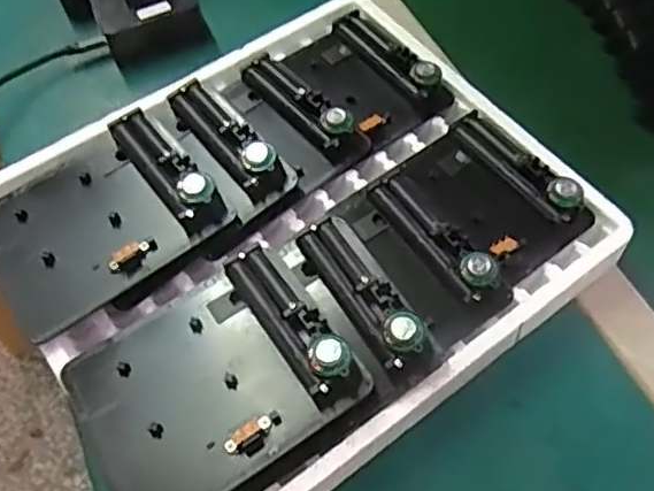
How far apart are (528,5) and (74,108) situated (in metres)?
0.395

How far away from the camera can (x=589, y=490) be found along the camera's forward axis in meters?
0.349

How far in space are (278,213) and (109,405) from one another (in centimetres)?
15.0

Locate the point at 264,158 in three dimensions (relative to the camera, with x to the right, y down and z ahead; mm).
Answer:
(-38, -53, 407)

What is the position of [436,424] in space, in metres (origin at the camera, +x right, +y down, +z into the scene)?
(0.062, 0.102, 0.374)

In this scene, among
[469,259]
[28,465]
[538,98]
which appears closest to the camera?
[469,259]

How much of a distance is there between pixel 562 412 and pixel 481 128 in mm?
188

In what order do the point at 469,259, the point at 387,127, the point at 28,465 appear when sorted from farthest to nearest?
1. the point at 28,465
2. the point at 387,127
3. the point at 469,259

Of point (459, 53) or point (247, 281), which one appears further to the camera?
point (459, 53)

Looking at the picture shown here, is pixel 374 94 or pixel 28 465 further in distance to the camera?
pixel 28 465

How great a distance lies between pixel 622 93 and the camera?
51.6cm

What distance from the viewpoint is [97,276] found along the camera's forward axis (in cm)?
39.3

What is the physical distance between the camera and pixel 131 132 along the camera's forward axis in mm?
438

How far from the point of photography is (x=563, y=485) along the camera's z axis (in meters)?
0.354

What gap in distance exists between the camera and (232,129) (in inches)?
16.99

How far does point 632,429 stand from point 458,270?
0.418ft

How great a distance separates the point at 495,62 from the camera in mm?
540

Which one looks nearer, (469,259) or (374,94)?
(469,259)

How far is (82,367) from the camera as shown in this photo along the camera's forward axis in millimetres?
367

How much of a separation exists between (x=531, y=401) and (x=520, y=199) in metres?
0.122

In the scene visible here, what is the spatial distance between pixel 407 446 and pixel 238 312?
0.398ft

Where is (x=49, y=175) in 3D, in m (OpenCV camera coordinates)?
(-0.178, -0.045, 0.437)

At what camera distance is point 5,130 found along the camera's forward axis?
51.1 centimetres
